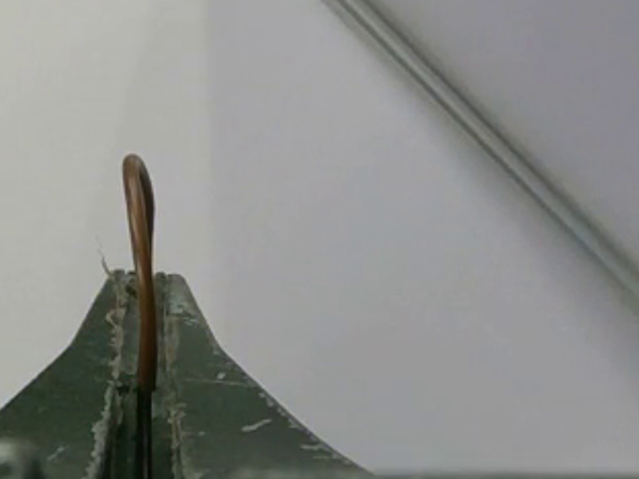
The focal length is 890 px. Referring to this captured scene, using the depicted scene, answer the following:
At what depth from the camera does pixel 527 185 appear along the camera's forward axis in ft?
3.649

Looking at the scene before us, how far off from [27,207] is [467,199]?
0.519 metres

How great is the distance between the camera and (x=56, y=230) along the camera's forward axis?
818 millimetres

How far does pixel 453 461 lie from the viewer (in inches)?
37.66

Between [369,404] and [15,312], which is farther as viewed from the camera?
[369,404]

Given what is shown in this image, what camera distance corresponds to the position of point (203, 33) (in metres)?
0.969

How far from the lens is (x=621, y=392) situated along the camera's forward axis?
1103mm

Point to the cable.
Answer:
(142, 220)

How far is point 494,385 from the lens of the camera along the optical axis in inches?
39.90

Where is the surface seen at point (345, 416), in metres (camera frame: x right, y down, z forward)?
(0.002, 0.017, 0.090)

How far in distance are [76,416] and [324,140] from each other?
0.922 m

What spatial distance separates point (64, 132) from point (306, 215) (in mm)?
273

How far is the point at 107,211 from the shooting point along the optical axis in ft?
2.784

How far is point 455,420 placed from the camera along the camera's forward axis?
974 mm

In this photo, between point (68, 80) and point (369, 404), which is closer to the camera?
point (68, 80)

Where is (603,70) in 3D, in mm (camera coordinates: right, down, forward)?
(290, -179, 988)

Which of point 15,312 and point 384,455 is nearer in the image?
point 384,455

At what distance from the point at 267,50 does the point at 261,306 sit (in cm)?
30.1
